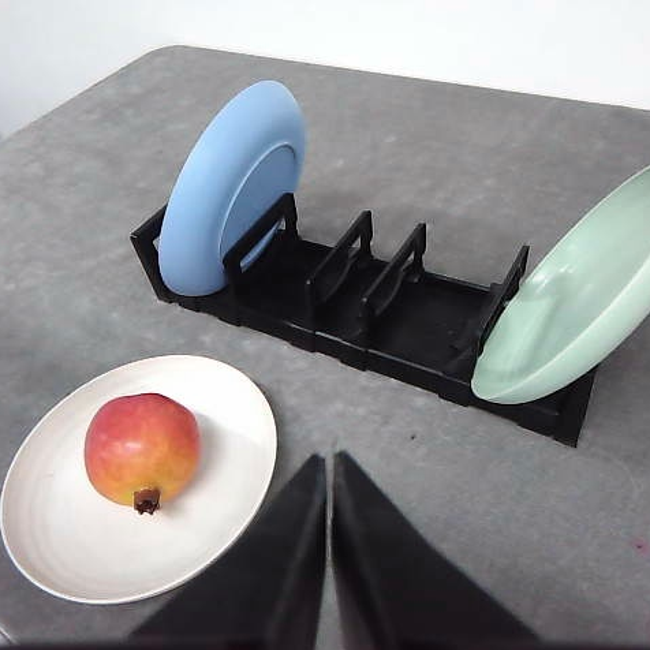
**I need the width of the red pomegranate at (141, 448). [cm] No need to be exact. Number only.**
8

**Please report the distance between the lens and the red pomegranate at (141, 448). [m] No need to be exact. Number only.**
0.41

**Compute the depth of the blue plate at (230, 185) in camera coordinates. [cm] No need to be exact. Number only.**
47

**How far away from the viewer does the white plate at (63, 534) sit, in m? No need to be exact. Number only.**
0.43

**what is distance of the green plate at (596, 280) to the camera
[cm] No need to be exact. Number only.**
46

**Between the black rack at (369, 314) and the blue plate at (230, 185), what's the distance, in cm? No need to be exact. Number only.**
14

